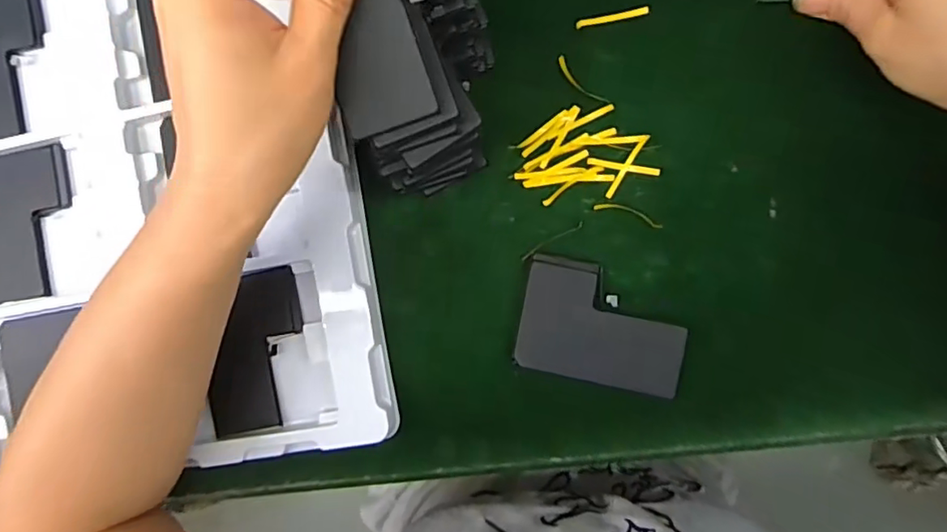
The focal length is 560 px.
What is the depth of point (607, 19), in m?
0.306
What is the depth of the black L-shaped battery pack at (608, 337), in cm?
30.8
